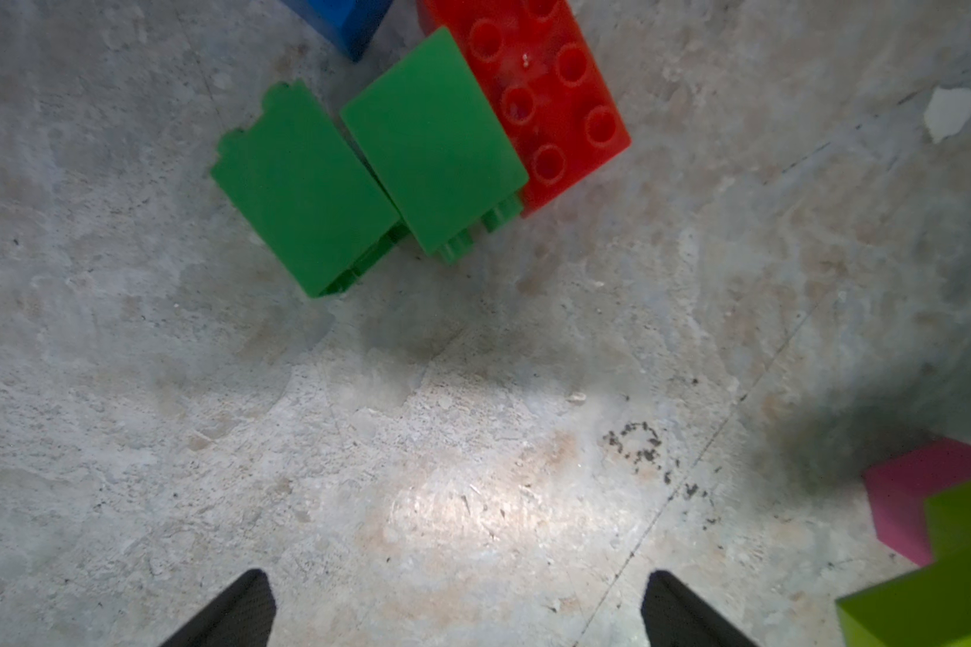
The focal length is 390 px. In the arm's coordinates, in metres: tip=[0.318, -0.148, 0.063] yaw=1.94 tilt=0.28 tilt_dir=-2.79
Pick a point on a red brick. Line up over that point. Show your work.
Red brick: at (545, 104)
Going straight down, the gripper lands at: (456, 473)
Gap right in the image ≈ 0.024 m
Gap up in the image ≈ 0.110 m
Image right, in the arm's axes = (cos(yaw), sin(yaw)) = (cos(1.94), sin(1.94)) = (-0.361, 0.933)
Image up, in the arm's axes = (-sin(yaw), cos(yaw)) = (-0.933, -0.361)
Move = gap right * image right + gap up * image up = 0.024 * (-0.361, 0.933) + 0.110 * (-0.933, -0.361) = (-0.111, -0.017) m
Goal = tip + move = (0.318, -0.148) + (-0.111, -0.017) = (0.207, -0.165) m
Distance to move = sqrt((-0.111)^2 + (-0.017)^2) = 0.112 m
Lined up already (within 0.02 m)? 0.112 >= 0.02, so no
